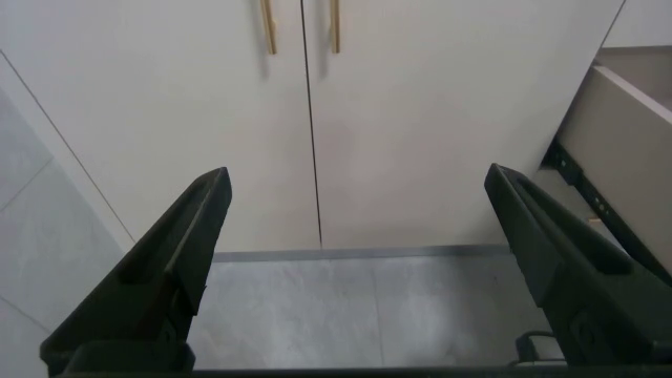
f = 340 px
Operator: How far from the grey floor at (347, 305) is the cupboard doors at (315, 126)?
[A] 0.057 m [B] 0.231 m [C] 0.462 m [D] 0.115 m
Robot: [C] 0.462 m
Operator: The point at (397, 211) from the point at (607, 135), distance?
[A] 0.186 m [B] 0.363 m
Robot: [B] 0.363 m
Operator: Farther one, the cupboard doors at (315, 126) or the grey floor at (347, 305)?
[A] the cupboard doors [B] the grey floor
Robot: [B] the grey floor
